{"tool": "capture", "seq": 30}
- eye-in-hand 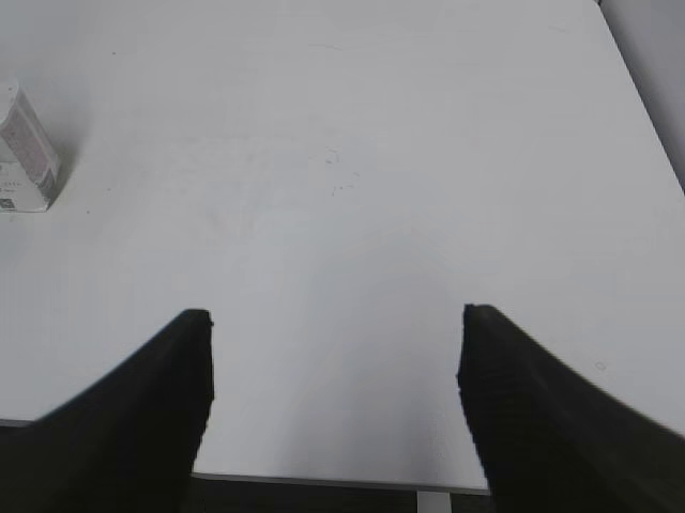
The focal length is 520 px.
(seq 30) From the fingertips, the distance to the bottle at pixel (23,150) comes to 14.6 inches.
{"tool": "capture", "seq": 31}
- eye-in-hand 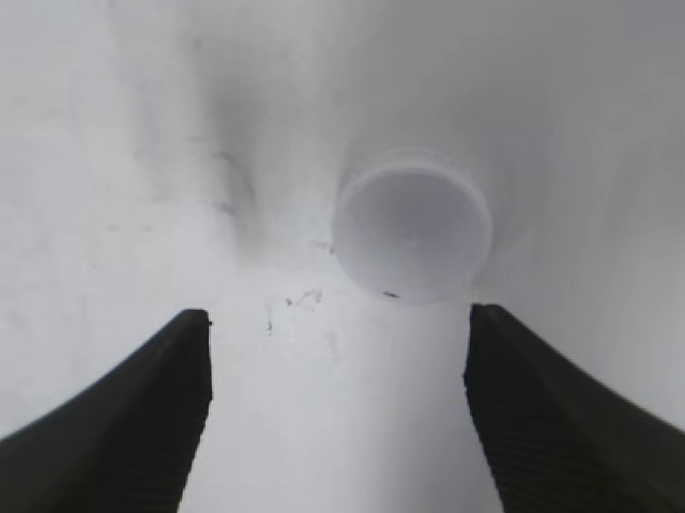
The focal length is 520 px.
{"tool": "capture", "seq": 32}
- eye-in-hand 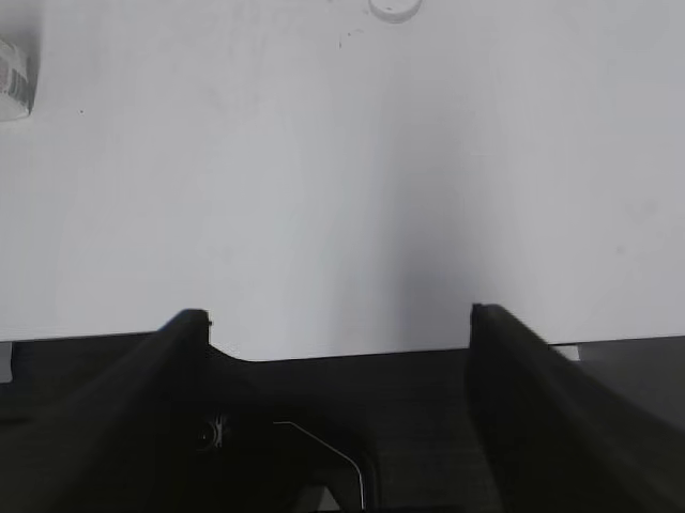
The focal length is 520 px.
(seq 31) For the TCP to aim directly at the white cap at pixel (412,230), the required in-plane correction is 0.7 inches to the right and 0.9 inches up.
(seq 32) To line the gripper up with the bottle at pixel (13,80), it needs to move 8.9 inches to the left.
